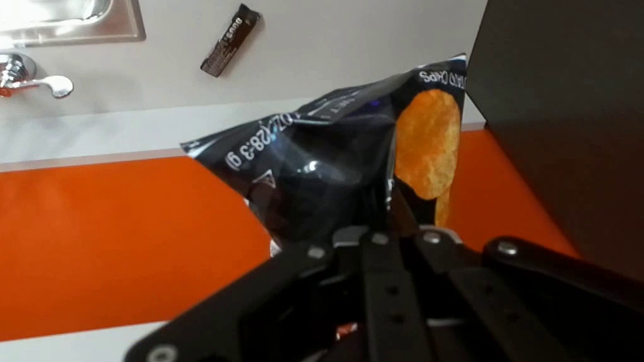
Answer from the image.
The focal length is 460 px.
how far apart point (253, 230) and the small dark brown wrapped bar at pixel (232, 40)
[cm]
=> Just about 28.8 centimeters.
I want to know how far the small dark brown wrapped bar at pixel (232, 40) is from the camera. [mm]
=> About 680 millimeters.
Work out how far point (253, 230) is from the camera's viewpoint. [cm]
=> Close to 62.5 centimeters.
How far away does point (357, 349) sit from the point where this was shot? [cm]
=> I'd estimate 8.8 centimeters.
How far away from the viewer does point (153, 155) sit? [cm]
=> Approximately 69.2 centimeters.
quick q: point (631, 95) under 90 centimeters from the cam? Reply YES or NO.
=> YES
